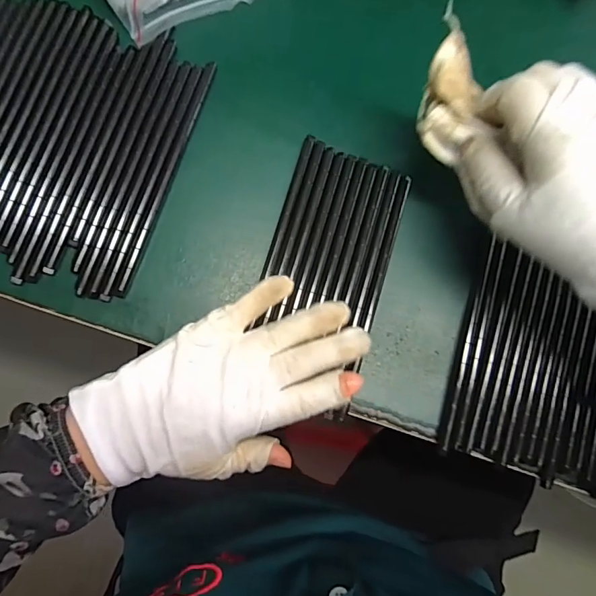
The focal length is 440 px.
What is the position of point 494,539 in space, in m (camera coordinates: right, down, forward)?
(0.212, 0.262, 0.473)

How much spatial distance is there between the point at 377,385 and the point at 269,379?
0.08 metres

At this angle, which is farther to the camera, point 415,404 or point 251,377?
point 415,404

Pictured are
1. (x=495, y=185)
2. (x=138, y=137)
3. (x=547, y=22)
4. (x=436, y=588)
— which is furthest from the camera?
(x=547, y=22)

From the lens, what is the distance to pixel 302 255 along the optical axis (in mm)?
292

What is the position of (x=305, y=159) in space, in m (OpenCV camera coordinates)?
(0.005, -0.096, 0.304)

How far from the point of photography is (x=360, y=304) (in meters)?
0.29

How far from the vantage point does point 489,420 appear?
28.4cm

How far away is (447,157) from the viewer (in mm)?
252

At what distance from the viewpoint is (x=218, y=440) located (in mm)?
250

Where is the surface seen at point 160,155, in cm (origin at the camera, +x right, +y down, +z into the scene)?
(-9.3, -9.7, 29.7)

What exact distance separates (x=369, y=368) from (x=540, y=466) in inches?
5.08

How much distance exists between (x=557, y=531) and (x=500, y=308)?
668 mm

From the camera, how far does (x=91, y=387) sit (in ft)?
0.81

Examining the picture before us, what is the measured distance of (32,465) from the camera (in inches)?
8.88

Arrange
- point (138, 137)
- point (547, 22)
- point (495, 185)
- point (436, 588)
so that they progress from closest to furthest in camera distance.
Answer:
point (495, 185), point (436, 588), point (138, 137), point (547, 22)

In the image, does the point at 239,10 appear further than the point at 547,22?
No

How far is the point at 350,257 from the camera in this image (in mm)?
294

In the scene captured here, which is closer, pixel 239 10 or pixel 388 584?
pixel 388 584

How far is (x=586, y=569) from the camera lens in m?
0.70

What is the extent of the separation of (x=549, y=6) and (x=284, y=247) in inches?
11.91

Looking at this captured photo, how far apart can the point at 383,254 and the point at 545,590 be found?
0.78 meters

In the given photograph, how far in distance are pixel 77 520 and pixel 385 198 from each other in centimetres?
27.0
